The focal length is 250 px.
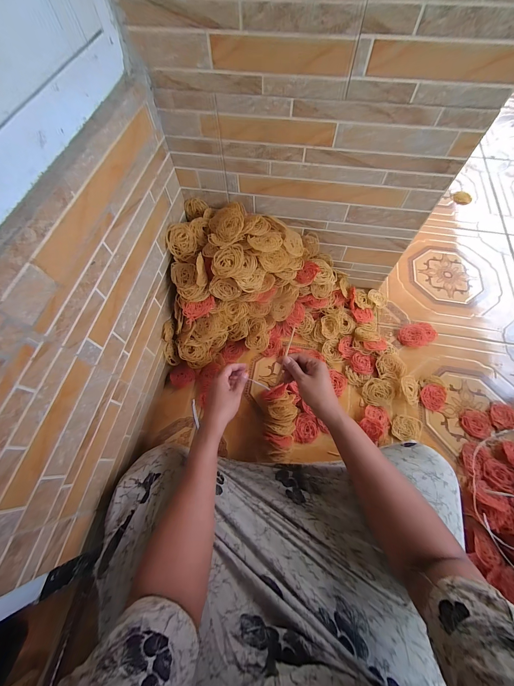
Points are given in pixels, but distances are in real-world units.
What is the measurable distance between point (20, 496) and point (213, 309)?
374 mm

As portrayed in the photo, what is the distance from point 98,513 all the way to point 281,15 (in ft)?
2.484

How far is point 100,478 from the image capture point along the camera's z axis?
1.364 feet

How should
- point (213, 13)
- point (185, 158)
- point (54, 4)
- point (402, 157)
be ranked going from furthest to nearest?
point (185, 158) → point (402, 157) → point (213, 13) → point (54, 4)

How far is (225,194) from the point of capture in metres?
0.529

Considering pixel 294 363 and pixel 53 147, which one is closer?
pixel 53 147

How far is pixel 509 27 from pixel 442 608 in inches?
24.85

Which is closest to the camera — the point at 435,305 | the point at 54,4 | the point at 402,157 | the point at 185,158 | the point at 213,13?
the point at 54,4

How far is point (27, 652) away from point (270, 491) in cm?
45.2

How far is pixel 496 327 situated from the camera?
0.657m

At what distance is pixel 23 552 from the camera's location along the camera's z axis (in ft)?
0.973

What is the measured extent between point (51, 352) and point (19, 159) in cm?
19.4

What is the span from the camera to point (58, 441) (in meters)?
0.321

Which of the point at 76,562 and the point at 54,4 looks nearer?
the point at 54,4

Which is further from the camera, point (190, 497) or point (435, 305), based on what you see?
point (435, 305)

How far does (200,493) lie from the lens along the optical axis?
1.203 feet

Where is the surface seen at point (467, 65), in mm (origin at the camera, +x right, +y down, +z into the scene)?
(262, -346, 315)

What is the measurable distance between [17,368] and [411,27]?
579mm

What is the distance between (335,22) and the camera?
0.302 m

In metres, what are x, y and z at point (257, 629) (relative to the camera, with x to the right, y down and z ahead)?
(0.000, 0.362, 0.319)

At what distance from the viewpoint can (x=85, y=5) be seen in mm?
288

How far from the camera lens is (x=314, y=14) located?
300 millimetres

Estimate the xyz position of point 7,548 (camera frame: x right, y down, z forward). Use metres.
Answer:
(-0.273, 0.224, 0.276)
